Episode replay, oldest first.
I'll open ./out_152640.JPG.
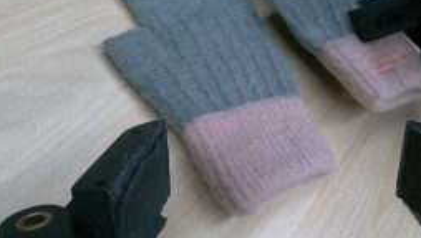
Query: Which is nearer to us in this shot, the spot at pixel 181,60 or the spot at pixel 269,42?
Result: The spot at pixel 181,60.
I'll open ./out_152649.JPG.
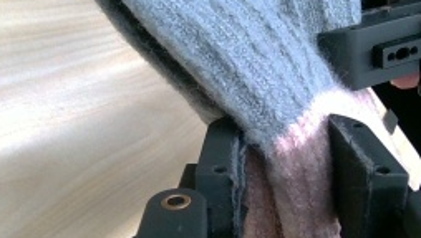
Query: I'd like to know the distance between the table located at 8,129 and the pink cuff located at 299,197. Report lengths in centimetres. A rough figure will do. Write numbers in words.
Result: Seventeen centimetres.
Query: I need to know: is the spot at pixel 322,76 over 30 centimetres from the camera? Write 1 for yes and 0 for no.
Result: 0
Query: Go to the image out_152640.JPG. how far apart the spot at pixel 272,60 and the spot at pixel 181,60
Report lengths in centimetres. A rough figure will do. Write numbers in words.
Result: Six centimetres.
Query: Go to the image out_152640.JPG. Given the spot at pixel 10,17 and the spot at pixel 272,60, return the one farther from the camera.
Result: The spot at pixel 272,60.
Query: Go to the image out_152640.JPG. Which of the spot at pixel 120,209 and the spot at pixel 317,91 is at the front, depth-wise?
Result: The spot at pixel 120,209.
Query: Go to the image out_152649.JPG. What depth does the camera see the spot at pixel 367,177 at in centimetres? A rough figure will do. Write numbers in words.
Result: Seven centimetres.
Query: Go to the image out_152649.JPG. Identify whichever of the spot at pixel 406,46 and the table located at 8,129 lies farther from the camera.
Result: The table located at 8,129.
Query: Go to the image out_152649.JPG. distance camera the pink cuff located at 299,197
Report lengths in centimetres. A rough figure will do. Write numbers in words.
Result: Nine centimetres.
